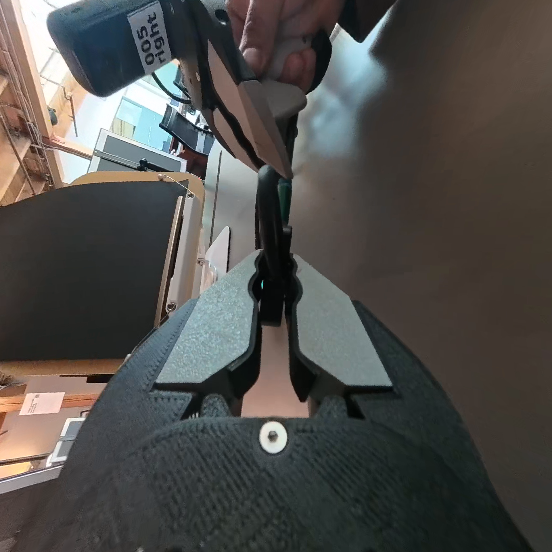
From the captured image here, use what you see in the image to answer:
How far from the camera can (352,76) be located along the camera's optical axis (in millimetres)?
227

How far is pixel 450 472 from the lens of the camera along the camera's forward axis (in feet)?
0.16

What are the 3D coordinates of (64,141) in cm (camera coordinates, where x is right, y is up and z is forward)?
(-439.1, 279.7, 480.9)

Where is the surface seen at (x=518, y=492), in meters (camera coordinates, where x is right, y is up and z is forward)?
(0.092, -0.083, 0.088)

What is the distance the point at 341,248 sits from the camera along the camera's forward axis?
0.633 ft

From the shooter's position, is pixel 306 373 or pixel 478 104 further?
pixel 478 104

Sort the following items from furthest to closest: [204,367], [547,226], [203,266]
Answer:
[203,266], [547,226], [204,367]

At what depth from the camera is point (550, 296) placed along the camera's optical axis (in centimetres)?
9.1

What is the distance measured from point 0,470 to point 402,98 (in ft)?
23.14

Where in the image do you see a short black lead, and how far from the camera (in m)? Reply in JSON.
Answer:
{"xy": [266, 215], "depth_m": 0.104}

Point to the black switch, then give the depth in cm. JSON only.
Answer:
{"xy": [272, 301], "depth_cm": 12.4}

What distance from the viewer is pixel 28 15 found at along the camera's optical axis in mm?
3645

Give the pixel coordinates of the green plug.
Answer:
[285, 197]

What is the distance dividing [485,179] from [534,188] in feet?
0.07

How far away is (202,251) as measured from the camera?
49.4 cm

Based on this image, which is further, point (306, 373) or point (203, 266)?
point (203, 266)

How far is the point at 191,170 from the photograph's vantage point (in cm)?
275.9

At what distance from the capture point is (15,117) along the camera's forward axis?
13.815 ft

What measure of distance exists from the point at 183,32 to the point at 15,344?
39.0cm

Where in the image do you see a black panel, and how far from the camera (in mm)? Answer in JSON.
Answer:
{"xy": [83, 268], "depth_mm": 332}

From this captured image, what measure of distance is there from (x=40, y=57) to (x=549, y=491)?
23.556 feet
